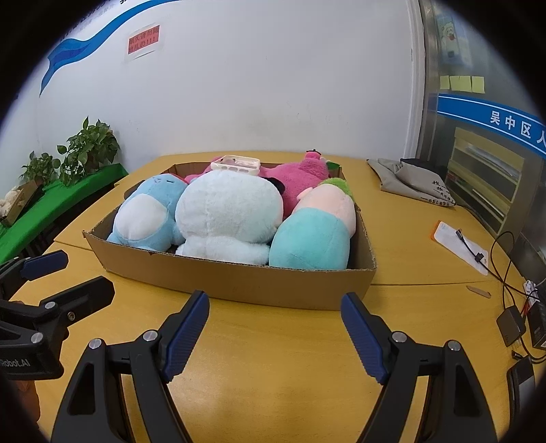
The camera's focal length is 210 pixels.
the white plush at x=225, y=215 z-depth	24.8 centimetres.
grey cloth bag position in the image	x=412, y=181
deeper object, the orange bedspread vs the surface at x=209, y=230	No orange bedspread visible.
shallow cardboard box position in the image	x=239, y=281
distance camera to the pink plush at x=303, y=174	34.6 centimetres.
